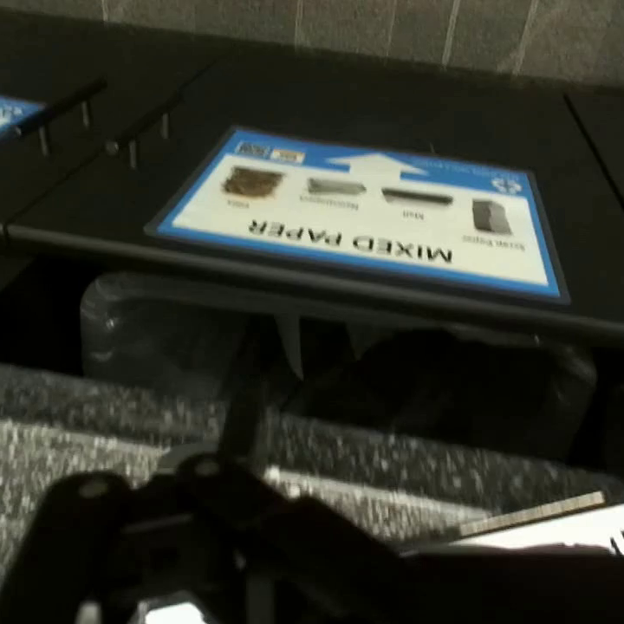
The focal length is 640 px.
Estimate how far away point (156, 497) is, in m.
0.114
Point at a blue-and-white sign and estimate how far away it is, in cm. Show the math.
Pixel: (432, 217)
Endpoints: (194, 179), (550, 237)
Size in the image = √((550 - 194)² + (237 - 179)²) = 361 px
True size ≈ 29.1 cm
Depth = focal length × true size / size in the image = 640 × 29.1 / 361 = 51.6 cm
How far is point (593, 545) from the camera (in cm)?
24.4
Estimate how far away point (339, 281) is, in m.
0.423
